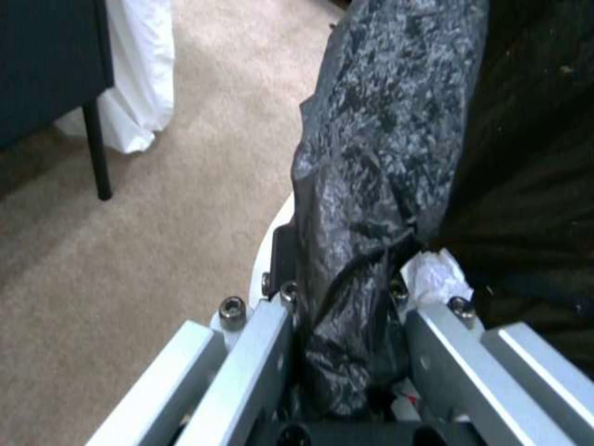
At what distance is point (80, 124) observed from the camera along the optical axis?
0.626 meters

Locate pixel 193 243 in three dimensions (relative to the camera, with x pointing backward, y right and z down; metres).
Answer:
(-0.611, -0.208, 0.031)

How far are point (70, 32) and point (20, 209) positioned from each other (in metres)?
0.291

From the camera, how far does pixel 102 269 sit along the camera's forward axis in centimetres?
52.6

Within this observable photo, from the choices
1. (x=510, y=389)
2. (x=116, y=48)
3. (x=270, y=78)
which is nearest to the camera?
(x=510, y=389)

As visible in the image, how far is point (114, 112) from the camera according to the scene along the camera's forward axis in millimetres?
581

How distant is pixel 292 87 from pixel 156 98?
1.779ft

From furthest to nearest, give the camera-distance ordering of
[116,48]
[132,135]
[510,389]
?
[132,135], [116,48], [510,389]

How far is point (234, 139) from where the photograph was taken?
2.660 feet

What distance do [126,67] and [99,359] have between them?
1.239 feet

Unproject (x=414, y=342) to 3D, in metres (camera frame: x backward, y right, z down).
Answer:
(-0.091, 0.035, 0.027)

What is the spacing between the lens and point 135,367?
0.467 meters

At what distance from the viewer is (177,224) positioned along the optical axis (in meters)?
0.621

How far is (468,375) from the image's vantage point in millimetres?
69

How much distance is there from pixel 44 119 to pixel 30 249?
0.651 feet

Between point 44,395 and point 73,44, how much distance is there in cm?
36.0

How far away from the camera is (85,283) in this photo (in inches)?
19.92

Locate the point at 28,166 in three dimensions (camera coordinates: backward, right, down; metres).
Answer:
(-0.586, -0.522, -0.081)

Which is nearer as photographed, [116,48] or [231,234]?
[116,48]

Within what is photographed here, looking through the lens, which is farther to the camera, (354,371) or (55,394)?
(55,394)

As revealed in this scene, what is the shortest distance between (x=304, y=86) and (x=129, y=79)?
24.90 inches

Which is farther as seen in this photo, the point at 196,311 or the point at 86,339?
the point at 196,311

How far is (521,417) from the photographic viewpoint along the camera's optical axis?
6.0cm
